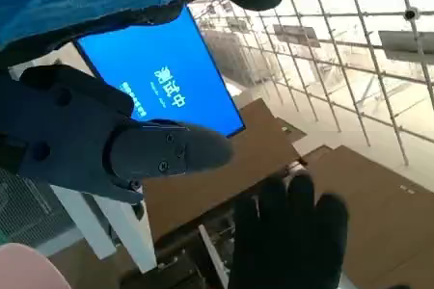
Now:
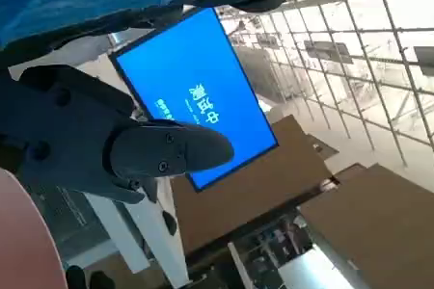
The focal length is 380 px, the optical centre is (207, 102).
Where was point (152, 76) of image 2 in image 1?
[117, 59]
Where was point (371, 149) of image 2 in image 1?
[337, 131]
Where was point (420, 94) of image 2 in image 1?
[383, 78]
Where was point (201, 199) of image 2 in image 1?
[169, 184]
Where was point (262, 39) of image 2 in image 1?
[232, 22]
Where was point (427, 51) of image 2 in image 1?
[391, 35]
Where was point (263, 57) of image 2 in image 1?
[233, 41]
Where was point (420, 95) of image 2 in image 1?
[384, 78]
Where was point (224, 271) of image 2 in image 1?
[194, 253]
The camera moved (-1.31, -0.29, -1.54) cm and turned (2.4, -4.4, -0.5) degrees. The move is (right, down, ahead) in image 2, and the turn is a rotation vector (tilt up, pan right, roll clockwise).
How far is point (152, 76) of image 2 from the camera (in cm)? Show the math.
In image 1: (117, 59)
Lens distortion: small
With the camera's turn undone = (117, 59) rotated by (-2.4, 4.4, 0.5) degrees = (148, 75)
Parallax in x = 148 - 152 = -4 px, too small to triangulate
Depth ≈ 113.8 cm
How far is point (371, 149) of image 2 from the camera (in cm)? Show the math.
In image 1: (337, 131)
Lens distortion: small
With the camera's turn undone = (337, 131) rotated by (-2.4, 4.4, 0.5) degrees = (371, 150)
Parallax in y = 150 - 149 = 1 px, too small to triangulate
Depth ≈ 442.3 cm
